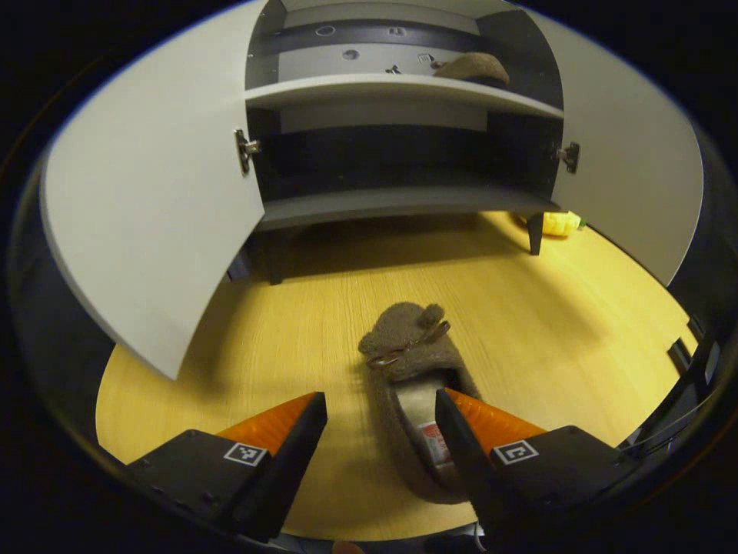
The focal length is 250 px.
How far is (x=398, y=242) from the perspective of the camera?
0.461 m

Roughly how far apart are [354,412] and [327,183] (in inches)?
15.68

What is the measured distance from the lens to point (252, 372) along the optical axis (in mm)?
250

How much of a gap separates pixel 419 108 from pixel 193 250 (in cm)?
55.4

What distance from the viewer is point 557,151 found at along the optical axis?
0.840 ft

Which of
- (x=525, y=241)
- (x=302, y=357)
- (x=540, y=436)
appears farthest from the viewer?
(x=525, y=241)

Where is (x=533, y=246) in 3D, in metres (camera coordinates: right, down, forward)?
(0.311, -0.067, 0.390)

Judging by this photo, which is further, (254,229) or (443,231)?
(443,231)

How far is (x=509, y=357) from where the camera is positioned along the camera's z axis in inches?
9.36

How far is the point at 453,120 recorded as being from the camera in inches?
17.60

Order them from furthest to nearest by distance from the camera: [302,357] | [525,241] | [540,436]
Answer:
[525,241] > [302,357] > [540,436]

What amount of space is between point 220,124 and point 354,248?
0.336 meters

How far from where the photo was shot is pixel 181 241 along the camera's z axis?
0.136 m

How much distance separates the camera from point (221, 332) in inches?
11.85

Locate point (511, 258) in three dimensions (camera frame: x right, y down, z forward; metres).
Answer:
(0.262, -0.041, 0.398)

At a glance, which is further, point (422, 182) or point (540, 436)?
point (422, 182)

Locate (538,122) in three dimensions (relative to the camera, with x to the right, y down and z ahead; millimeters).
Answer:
(305, -326, 280)

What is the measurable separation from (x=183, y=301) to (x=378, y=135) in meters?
0.524

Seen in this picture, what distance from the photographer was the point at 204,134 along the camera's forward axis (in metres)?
0.140

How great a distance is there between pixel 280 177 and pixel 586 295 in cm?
66.5

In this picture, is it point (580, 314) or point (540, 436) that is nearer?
point (540, 436)

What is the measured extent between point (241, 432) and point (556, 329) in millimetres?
362

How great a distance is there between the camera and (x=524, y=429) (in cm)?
7.6
